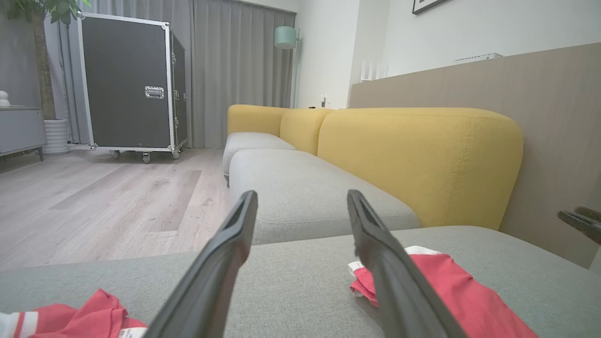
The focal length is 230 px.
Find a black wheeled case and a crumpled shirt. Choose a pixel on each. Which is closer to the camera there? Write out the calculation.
Black wheeled case: at (132, 84), depth ≈ 201.8 cm
Crumpled shirt: at (71, 314), depth ≈ 20.1 cm
Comparison: 20.1 < 201.8
Closer to the camera: crumpled shirt
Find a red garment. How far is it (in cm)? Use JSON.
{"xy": [450, 291], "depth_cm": 25.7}
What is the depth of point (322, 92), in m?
2.384
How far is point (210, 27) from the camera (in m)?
3.015
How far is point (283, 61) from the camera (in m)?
3.414
